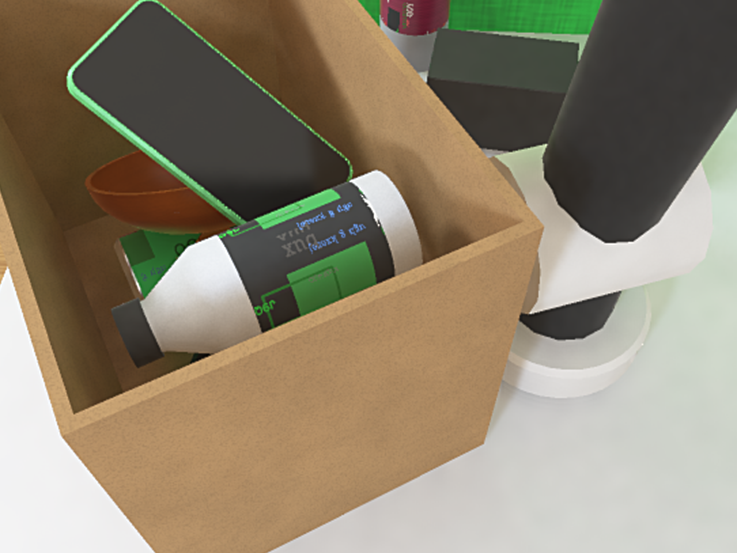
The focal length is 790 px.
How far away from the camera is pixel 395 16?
26.19 inches

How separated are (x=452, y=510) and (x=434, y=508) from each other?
11 mm

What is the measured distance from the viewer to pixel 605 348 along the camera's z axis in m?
0.50

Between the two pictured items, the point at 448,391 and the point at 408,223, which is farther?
the point at 448,391

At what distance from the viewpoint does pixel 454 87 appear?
60.4 centimetres

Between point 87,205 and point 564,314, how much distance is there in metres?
0.36

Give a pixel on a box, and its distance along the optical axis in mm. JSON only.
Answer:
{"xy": [502, 84], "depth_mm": 596}

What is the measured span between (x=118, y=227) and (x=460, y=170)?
13.25 inches

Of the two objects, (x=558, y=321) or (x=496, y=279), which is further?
(x=558, y=321)

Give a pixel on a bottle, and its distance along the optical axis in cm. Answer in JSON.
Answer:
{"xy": [273, 271], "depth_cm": 35.1}

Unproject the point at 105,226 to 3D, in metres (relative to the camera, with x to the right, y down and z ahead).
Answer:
(-0.202, -0.039, 0.604)

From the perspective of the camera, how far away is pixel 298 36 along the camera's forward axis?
0.50m

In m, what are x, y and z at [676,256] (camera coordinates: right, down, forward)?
(0.169, -0.011, 0.433)

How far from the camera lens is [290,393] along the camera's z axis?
0.33 metres

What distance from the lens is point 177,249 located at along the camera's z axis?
498mm

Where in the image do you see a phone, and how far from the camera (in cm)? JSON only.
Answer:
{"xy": [203, 116], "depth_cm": 40.5}

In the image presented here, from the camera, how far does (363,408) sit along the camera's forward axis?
372 millimetres

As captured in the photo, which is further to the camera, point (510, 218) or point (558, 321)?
point (558, 321)

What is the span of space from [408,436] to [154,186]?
0.764 feet

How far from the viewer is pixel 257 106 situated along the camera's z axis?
1.370 feet
